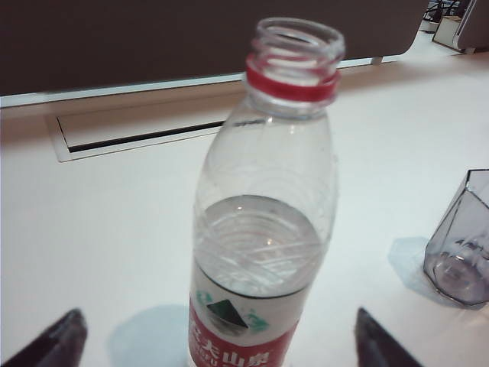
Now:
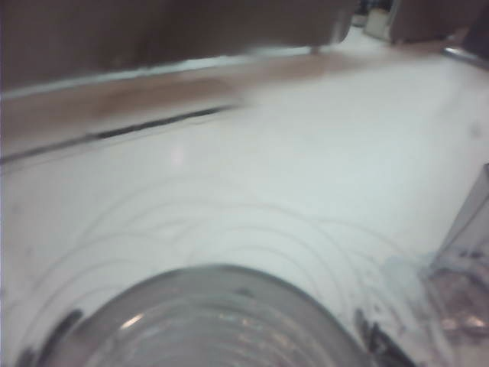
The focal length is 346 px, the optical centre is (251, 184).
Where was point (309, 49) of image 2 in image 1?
[372, 59]
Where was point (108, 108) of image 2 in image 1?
[201, 109]
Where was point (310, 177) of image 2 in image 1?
[354, 171]
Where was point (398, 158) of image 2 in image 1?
[436, 162]
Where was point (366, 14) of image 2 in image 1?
[438, 23]
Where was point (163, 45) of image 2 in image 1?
[245, 60]
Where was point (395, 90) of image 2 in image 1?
[451, 100]
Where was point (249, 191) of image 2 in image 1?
[302, 178]
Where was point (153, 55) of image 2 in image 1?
[237, 67]
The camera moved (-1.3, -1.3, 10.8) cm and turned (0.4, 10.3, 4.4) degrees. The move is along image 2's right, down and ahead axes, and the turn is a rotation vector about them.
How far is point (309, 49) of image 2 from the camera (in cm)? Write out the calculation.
In image 1: (372, 59)
Lens distortion: small
Corrected for the turn = (372, 59) rotated by (-0.4, -10.3, -4.4) degrees = (296, 61)
Disparity in x = 296 - 309 = -13 px
Pixels from centre = 296 - 251 = 45 px
Depth = (focal length · move right - pixels from centre · move ahead) / disparity = (346 · (-1.3) - 45 · 10.8) / (-13) = (-449.8 - 486) / (-13) = -935.8 / (-13) = 72.0 cm
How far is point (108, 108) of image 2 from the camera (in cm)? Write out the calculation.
In image 1: (201, 109)
Lens distortion: small
Corrected for the turn = (201, 109) rotated by (-0.4, -10.3, -4.4) degrees = (129, 115)
Disparity in x = 129 - 108 = 21 px
Pixels from centre = 129 - 251 = -122 px
Depth = (focal length · move right - pixels from centre · move ahead) / disparity = (346 · (-1.3) - (-122) · 10.8) / 21 = (-449.8 - (-1317.6)) / 21 = 867.8 / 21 = 41.3 cm
